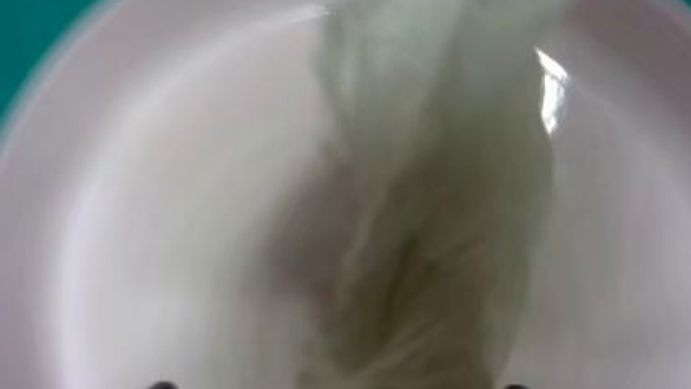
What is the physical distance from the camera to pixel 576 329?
0.119 m

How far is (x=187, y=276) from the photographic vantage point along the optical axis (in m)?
0.138

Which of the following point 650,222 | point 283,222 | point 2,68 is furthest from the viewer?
point 2,68

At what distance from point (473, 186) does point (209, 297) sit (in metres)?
0.073

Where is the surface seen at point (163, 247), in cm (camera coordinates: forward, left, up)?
(13.8, 4.8, -1.4)

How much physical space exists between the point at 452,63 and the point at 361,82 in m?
0.021

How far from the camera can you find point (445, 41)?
0.403 ft

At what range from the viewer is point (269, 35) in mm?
125

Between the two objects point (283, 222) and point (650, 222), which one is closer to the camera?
point (650, 222)

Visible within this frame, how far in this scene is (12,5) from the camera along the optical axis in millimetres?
153

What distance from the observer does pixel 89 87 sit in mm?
128

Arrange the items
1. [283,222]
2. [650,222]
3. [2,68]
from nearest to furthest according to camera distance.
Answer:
[650,222] < [283,222] < [2,68]

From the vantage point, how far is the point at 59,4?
0.150m

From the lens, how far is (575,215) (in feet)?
0.388

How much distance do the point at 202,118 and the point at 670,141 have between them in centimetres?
10.5

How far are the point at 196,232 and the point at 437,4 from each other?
8.1cm

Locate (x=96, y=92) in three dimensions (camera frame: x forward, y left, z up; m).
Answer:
(0.129, 0.060, 0.025)

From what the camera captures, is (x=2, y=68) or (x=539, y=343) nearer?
(x=539, y=343)

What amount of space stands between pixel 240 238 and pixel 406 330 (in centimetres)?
4.8

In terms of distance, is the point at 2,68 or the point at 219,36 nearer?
the point at 219,36

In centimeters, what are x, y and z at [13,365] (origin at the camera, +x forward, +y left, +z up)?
(13.2, 8.5, -4.4)

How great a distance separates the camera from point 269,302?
0.135 meters

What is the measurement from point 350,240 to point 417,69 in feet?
0.142
